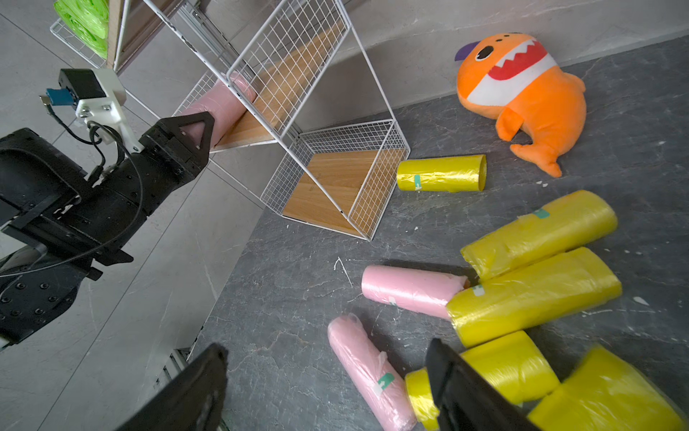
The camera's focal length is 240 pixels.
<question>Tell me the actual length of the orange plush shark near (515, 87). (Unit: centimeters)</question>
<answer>approx. 20.9 centimeters</answer>
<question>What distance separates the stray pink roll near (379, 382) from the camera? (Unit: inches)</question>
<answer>approx. 11.1 inches</answer>
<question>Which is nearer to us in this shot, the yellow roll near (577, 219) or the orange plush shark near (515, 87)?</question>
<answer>the yellow roll</answer>
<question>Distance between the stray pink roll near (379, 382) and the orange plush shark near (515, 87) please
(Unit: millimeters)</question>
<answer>approx. 406 millimeters</answer>
